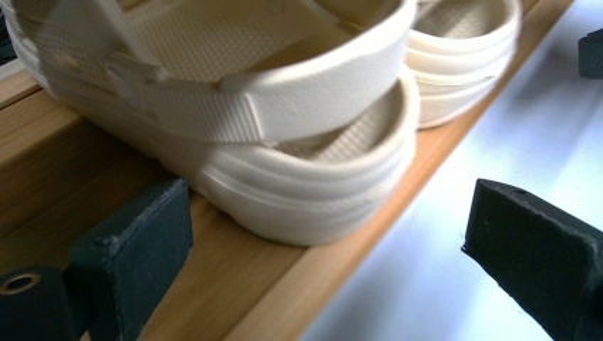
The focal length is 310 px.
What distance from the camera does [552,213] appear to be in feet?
0.208

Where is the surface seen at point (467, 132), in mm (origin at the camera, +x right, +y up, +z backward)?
(93, 21, -174)

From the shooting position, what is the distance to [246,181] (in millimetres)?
108

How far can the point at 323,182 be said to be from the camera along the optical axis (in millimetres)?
104

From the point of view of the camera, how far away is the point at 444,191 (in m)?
0.155

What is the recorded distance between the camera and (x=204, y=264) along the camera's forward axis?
0.433 feet

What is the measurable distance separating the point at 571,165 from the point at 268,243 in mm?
164

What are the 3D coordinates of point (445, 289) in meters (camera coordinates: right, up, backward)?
(0.062, -0.051, -0.131)

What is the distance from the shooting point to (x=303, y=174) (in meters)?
0.101

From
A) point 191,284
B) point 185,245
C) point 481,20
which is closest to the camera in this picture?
point 185,245

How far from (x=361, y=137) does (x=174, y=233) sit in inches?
2.77

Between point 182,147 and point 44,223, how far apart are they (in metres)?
0.088

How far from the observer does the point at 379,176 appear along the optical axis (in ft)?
0.370

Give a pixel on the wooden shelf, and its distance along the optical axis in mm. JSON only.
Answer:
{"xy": [235, 284], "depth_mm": 128}

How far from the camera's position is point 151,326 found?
12.0 centimetres

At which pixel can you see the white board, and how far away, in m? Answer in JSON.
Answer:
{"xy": [457, 213], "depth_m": 0.149}

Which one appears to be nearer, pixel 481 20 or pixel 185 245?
pixel 185 245

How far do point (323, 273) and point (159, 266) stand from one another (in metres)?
0.069

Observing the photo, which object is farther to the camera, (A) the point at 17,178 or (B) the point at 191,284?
(A) the point at 17,178
